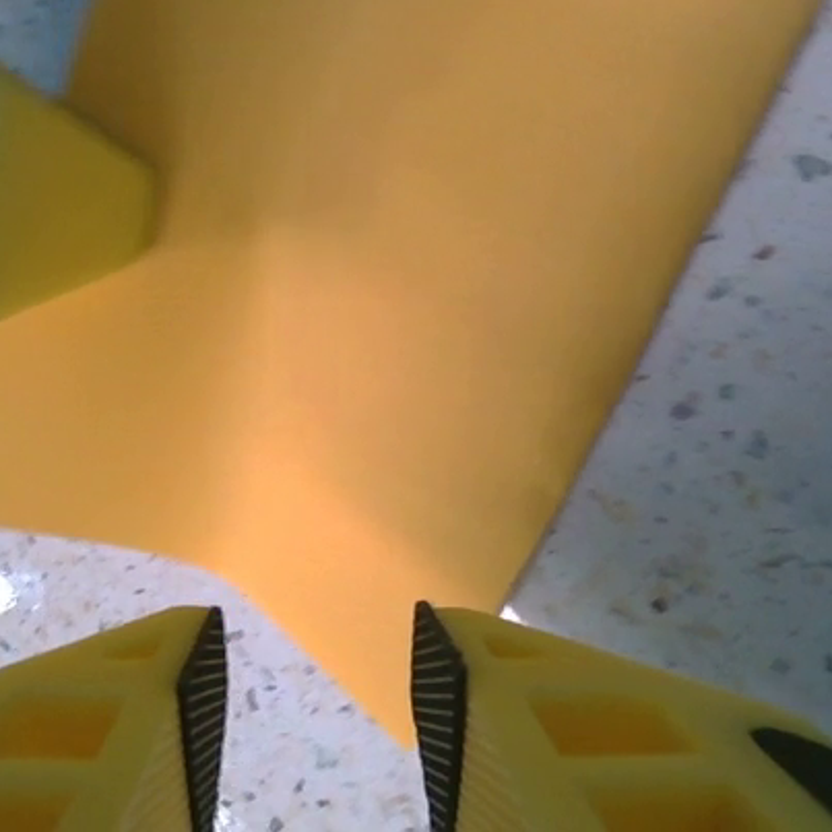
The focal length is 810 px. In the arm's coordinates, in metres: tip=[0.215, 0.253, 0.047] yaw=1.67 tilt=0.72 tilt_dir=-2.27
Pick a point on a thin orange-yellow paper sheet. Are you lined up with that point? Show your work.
Thin orange-yellow paper sheet: at (444, 89)
Where the gripper would land if lowered vertically: (454, 572)
Offset right in the picture ≈ 0.001 m
Offset up in the picture ≈ 0.075 m
Picture right, in the arm's axes = (cos(yaw), sin(yaw)) = (cos(1.67), sin(1.67)) = (-0.099, 0.995)
Picture up, in the arm's axes = (-sin(yaw), cos(yaw)) = (-0.995, -0.099)
Move = offset right × picture right + offset up × picture up = 0.001 × (-0.099, 0.995) + 0.075 × (-0.995, -0.099) = (-0.075, -0.006) m
Goal = tip + move = (0.215, 0.253) + (-0.075, -0.006) = (0.140, 0.247) m
Length of the move = √((-0.075)² + (-0.006)²) = 0.075 m
Lined up (within 0.02 m)? 0.075 ≥ 0.02, so no
